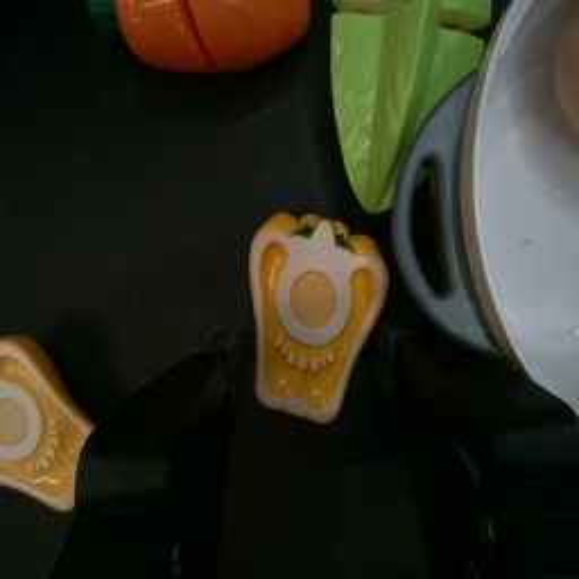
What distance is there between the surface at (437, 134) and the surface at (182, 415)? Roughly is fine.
about 78 millimetres
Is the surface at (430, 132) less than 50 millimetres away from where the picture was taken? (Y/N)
N
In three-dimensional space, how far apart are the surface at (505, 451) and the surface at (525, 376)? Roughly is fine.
about 21 millimetres
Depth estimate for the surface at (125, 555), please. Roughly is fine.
about 65 millimetres
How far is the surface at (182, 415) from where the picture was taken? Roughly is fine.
about 81 millimetres
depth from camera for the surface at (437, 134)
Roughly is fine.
about 85 millimetres
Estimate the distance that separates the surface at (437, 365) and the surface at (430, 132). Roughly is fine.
about 45 millimetres
